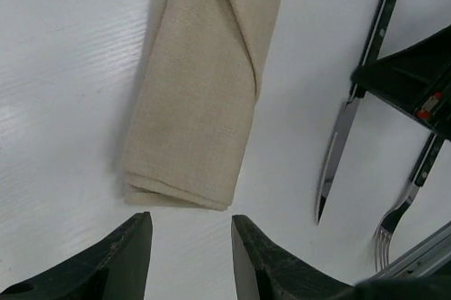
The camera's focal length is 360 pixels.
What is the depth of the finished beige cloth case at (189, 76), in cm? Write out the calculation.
Actual span ≈ 8.1 cm
Opposite edges: (147, 68), (259, 91)
Span in pixels = √((259 − 147)² + (91 − 68)²) = 114 px
Distance = focal length × actual span ÷ span in pixels = 360 × 8.1 ÷ 114 = 25.6 cm
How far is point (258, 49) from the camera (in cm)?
24.9
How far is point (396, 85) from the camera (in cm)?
27.4
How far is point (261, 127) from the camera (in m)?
0.29
